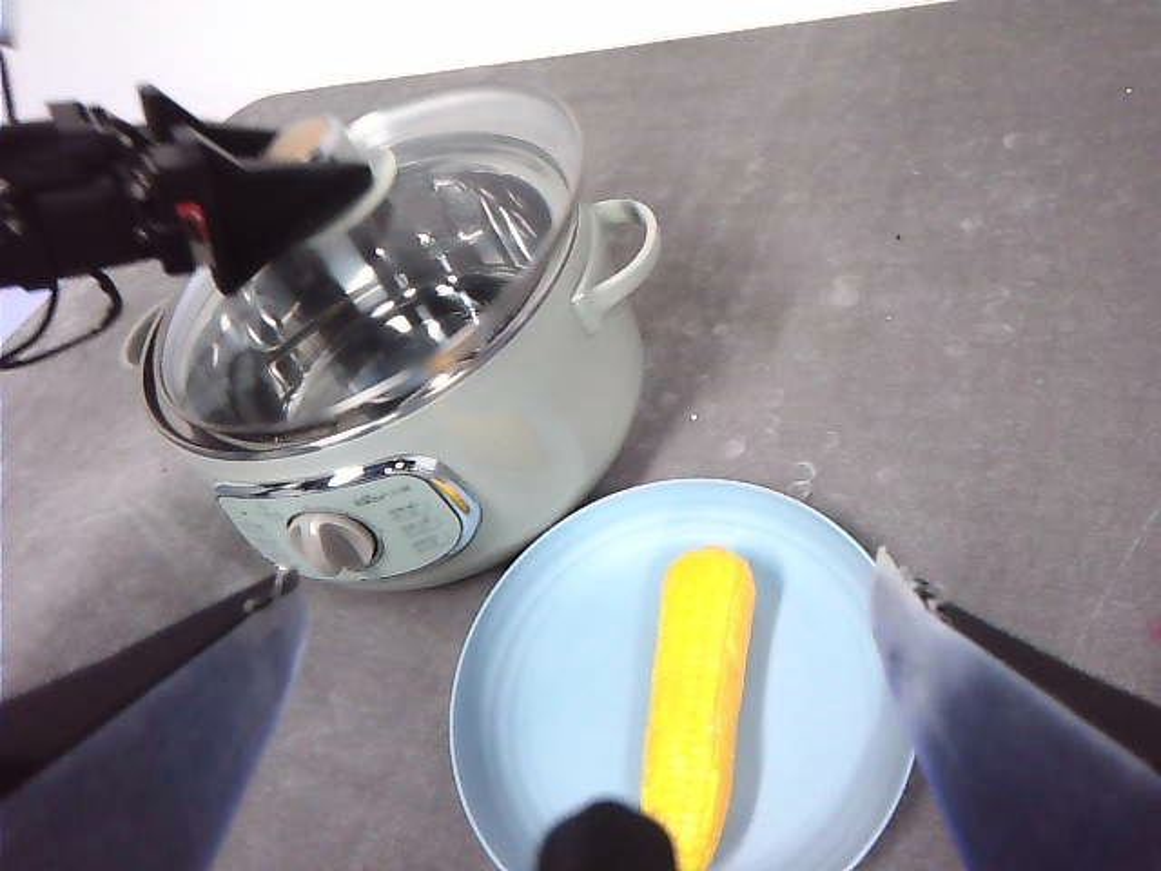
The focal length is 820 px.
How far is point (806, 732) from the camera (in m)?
0.334
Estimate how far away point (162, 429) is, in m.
0.379
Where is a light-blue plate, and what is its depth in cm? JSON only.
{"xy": [550, 694], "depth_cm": 37.8}
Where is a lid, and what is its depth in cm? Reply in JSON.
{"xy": [376, 309], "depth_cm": 51.5}
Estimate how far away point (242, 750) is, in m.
0.109
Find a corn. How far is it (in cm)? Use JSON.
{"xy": [708, 597], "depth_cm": 34.6}
